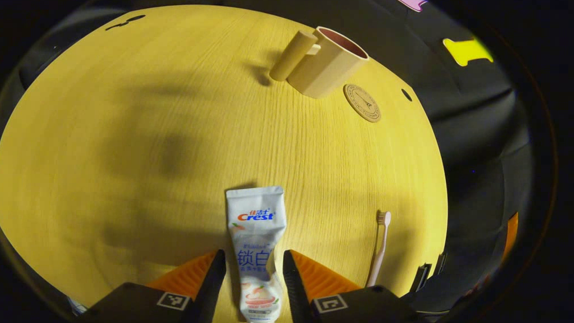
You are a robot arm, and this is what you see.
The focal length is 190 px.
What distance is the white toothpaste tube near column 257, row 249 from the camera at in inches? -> About 5.0 inches.
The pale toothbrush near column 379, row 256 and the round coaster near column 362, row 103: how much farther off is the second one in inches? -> Roughly 4.0 inches.
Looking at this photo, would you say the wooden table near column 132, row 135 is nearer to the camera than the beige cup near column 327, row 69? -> Yes.
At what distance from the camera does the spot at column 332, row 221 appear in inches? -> Approximately 7.3 inches.
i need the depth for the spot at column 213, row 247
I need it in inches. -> I'd estimate 4.9 inches.
